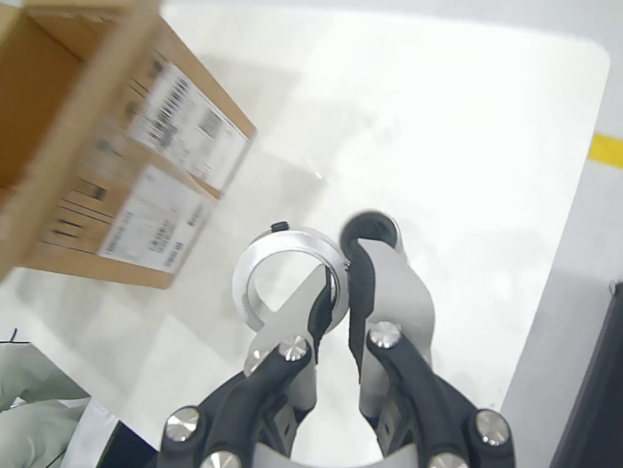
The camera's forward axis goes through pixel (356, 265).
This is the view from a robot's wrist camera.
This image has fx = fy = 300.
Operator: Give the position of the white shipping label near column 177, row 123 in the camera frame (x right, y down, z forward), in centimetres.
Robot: (-16.1, -14.2, 28.4)
